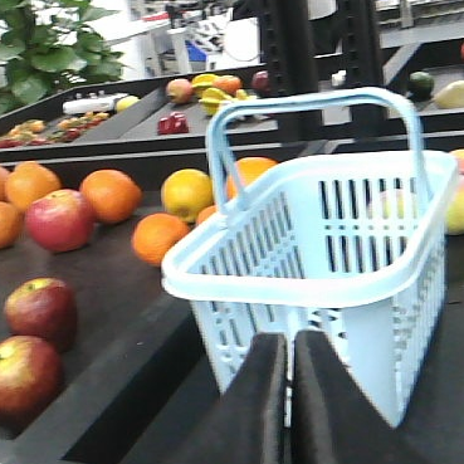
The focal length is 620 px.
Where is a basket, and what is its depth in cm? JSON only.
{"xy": [328, 247], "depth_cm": 71.3}
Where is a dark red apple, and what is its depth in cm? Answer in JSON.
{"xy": [18, 376], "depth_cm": 54.0}
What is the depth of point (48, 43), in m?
2.87
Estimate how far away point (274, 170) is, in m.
0.66
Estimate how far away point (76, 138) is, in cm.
158.1
